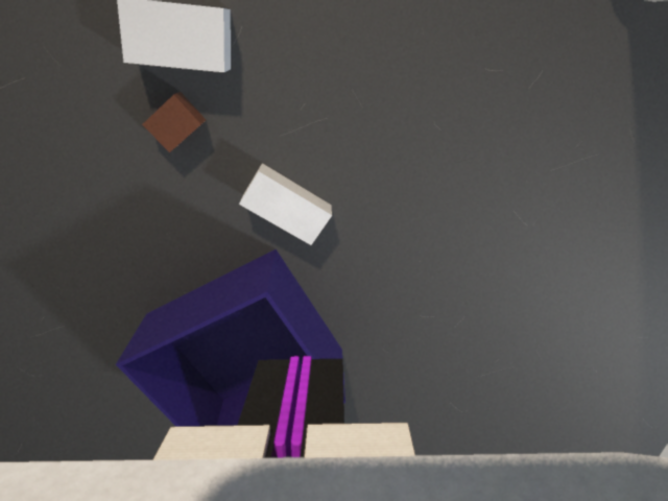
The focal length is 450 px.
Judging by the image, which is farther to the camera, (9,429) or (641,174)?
(9,429)

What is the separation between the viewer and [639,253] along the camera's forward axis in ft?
1.24

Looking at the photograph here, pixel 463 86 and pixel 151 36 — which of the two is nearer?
pixel 151 36

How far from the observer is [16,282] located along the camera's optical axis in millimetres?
377

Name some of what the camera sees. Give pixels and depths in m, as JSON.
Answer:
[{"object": "bin", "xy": [227, 347], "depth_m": 0.409}, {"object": "block", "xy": [286, 205], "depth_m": 0.329}]

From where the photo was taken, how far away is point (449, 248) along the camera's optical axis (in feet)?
1.22

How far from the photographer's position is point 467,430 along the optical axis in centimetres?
46.9

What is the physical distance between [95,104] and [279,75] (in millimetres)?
131

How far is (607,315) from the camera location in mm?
407

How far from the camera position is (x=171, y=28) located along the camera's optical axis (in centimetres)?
27.5

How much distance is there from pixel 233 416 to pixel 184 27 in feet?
1.04

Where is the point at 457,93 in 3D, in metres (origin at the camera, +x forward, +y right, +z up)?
(0.318, 0.088, 0.111)

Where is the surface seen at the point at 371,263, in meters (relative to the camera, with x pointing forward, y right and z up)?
(0.377, 0.031, -0.011)

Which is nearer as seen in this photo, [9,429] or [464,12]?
[464,12]

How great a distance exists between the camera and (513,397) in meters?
0.45

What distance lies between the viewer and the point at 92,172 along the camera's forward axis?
0.34 metres

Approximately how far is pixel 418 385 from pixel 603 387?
7.35 inches

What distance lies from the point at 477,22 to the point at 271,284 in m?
0.23
